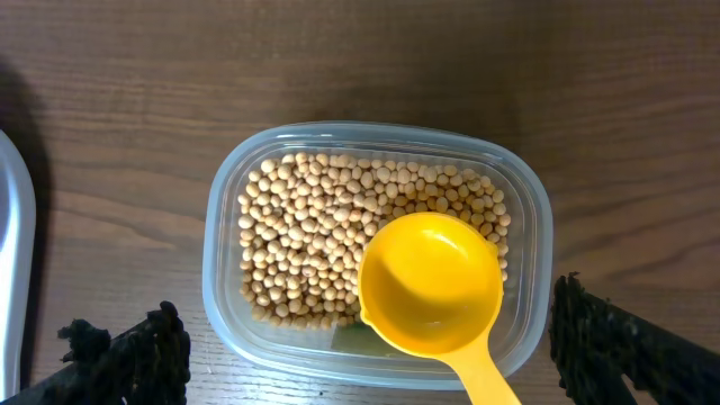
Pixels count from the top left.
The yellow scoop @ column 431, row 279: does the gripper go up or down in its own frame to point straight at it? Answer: down
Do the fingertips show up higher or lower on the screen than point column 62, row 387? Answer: higher
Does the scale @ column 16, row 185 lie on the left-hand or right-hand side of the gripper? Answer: left
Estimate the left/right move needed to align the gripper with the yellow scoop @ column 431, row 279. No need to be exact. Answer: right: 4 cm
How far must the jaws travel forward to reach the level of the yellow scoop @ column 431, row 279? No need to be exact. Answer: 7 cm
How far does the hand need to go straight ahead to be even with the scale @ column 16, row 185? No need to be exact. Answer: 14 cm
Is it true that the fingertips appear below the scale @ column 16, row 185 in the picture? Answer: yes
